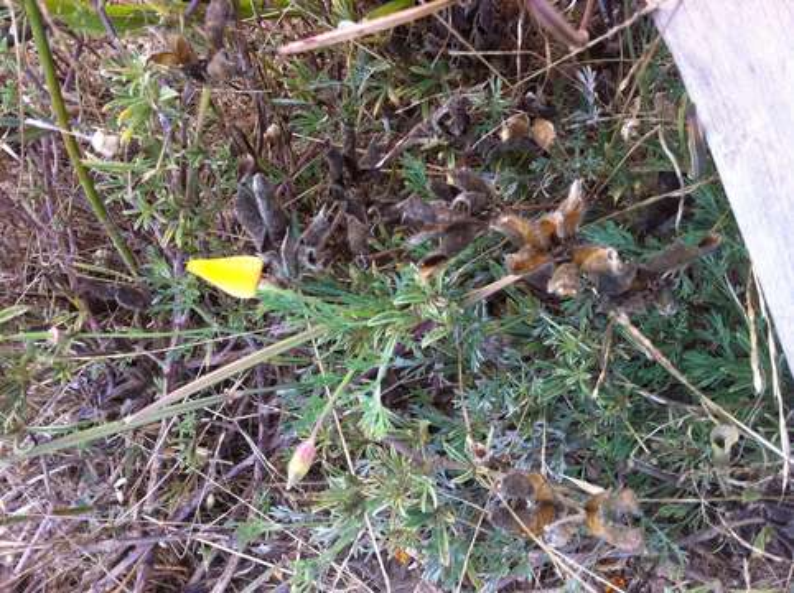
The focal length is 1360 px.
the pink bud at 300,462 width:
1 centimetre.
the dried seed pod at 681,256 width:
1 centimetre.
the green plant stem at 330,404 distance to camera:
59 centimetres.
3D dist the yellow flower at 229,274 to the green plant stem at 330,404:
7 centimetres.
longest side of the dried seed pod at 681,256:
3 centimetres.
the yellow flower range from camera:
60 centimetres.
